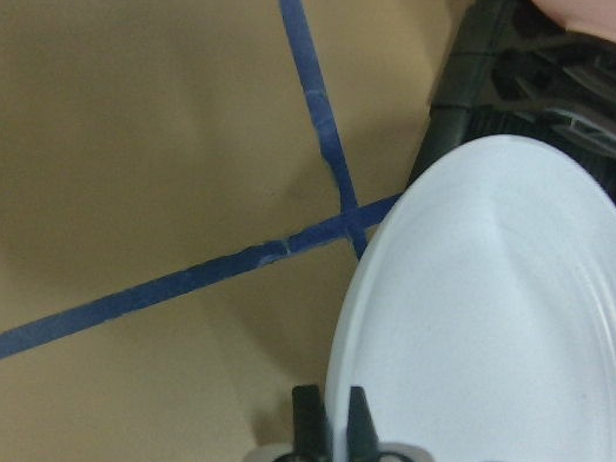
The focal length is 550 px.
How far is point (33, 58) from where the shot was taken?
0.195 meters

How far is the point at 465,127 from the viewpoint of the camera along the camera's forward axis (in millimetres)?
226

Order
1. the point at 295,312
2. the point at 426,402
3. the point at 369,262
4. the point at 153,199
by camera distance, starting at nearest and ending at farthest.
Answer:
the point at 369,262
the point at 426,402
the point at 153,199
the point at 295,312

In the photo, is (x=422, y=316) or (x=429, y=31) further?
(x=429, y=31)

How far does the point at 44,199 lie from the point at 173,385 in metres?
0.091

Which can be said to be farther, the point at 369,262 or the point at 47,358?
the point at 47,358

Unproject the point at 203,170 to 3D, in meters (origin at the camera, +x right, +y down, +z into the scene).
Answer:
(-0.042, -0.024, 0.218)

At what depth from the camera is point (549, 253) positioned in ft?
0.713

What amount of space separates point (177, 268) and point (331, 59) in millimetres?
107

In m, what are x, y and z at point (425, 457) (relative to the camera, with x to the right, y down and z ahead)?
(0.026, 0.051, 0.125)

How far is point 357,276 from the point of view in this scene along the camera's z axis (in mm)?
159

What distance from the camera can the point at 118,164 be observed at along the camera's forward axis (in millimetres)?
208

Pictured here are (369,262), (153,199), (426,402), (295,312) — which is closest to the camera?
(369,262)

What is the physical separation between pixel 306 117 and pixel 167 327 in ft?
0.341

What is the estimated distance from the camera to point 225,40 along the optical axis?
8.43 inches

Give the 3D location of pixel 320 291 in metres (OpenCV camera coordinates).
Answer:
(0.006, 0.027, 0.240)

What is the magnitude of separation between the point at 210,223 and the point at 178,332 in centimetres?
4.7

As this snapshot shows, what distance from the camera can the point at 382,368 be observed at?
0.603ft

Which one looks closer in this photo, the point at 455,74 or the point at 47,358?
the point at 47,358

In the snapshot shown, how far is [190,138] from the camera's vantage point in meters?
0.215

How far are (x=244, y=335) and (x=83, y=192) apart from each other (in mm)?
87

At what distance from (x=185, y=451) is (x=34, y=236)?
4.29 inches

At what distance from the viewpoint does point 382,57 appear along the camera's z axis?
0.234 metres
